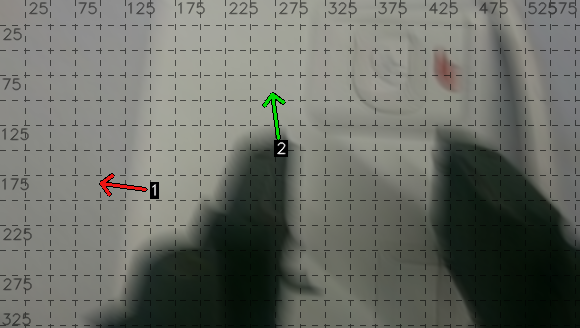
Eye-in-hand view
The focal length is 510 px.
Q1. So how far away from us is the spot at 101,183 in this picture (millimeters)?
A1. Looks like 156 mm.

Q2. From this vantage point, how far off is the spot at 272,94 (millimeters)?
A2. 125 mm, roughly.

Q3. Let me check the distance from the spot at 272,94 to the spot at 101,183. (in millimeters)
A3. Roughly 64 mm.

